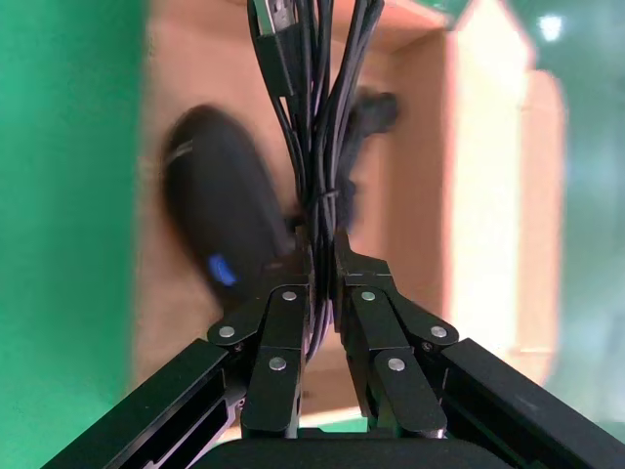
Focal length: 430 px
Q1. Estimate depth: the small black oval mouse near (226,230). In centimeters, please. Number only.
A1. 22.5

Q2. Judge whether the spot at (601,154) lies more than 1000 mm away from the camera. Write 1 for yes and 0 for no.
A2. 0

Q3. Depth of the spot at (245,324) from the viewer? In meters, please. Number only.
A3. 0.105

